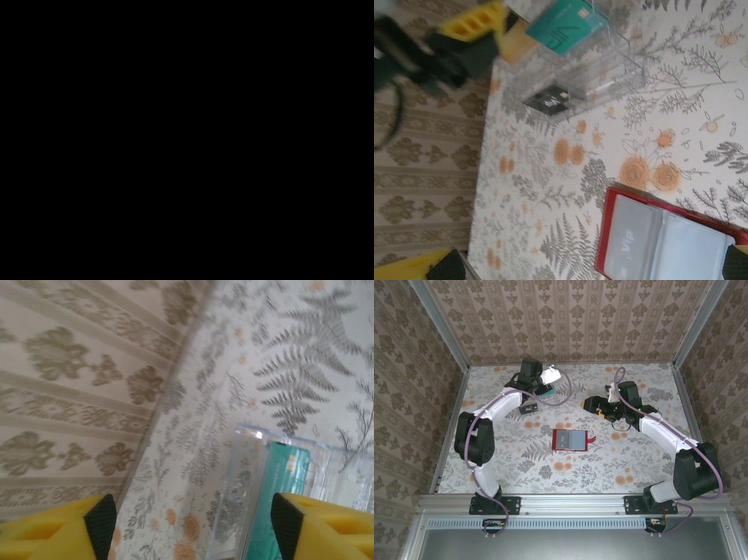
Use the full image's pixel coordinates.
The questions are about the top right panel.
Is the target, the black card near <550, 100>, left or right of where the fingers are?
Left.
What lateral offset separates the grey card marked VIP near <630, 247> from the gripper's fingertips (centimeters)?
Right: 4.1 cm.
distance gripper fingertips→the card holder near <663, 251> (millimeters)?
179 mm.
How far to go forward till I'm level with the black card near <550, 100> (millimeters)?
312 mm.
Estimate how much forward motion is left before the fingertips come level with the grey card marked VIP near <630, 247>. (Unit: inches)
5.6 in.
